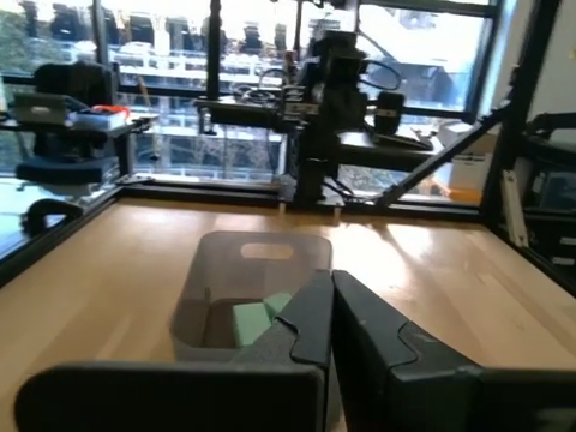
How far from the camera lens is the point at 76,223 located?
23.62 inches

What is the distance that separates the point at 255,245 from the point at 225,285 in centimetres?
5.7

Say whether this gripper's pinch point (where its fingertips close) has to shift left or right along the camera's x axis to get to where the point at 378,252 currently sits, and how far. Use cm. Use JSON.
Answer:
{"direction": "right", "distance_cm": 13.1}

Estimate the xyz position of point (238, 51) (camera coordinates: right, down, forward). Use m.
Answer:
(-0.409, -1.354, 3.200)

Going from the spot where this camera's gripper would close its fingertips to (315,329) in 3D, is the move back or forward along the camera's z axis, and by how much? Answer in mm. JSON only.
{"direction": "back", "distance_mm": 39}

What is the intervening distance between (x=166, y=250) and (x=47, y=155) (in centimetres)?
251.3

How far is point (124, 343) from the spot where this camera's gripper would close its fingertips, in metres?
0.33

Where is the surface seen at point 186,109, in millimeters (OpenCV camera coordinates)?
(-849, -888, 3270)

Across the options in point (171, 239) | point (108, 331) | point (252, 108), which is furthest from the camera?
point (252, 108)

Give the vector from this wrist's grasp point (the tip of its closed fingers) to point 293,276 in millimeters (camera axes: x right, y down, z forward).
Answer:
(-6, 50, 343)

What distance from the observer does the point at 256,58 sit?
3.21 metres

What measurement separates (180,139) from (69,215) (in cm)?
286.9

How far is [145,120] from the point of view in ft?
7.46

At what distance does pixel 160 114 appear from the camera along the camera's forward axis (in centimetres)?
327.6

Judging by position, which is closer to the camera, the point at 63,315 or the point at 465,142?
the point at 63,315

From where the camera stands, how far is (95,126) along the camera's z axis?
1.93 metres

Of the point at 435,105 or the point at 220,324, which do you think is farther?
the point at 435,105

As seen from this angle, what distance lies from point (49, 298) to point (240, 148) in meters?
2.97

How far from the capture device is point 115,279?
1.566ft

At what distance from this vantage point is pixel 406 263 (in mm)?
581

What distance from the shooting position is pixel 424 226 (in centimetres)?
73.9

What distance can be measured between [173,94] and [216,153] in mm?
589

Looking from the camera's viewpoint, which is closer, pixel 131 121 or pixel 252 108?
pixel 252 108

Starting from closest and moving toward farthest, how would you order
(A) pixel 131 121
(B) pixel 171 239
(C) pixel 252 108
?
1. (B) pixel 171 239
2. (C) pixel 252 108
3. (A) pixel 131 121

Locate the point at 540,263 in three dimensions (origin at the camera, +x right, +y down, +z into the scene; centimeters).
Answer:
(40.1, 7.5, 60.4)

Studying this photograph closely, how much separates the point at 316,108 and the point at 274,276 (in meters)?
0.27

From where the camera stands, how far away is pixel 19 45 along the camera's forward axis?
309.2cm
